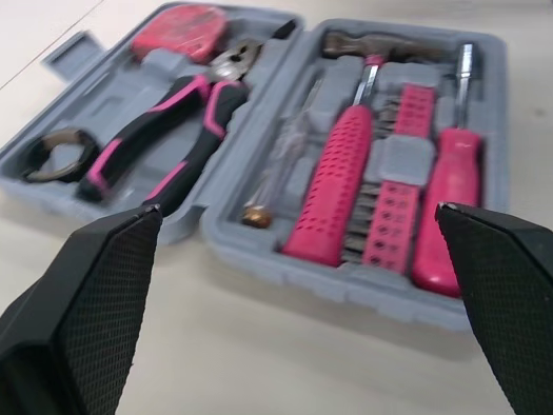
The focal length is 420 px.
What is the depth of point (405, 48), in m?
0.258
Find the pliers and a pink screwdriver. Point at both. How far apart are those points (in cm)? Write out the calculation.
Pliers: pixel (217, 89), depth ~ 23.4 cm
Pink screwdriver: pixel (455, 178), depth ~ 17.7 cm
Gap across the image ~ 11.9 cm
Depth gap = 23.4 - 17.7 = 5.7 cm
Straight-line distance = sqrt(gap across the image**2 + depth gap**2) = sqrt(11.9**2 + 5.7**2) = 13.2 cm
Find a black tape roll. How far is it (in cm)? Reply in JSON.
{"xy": [36, 154], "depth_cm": 22.2}
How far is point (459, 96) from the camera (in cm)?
22.5
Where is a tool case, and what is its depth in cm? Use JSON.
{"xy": [114, 87], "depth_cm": 27.0}
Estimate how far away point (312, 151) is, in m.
0.211
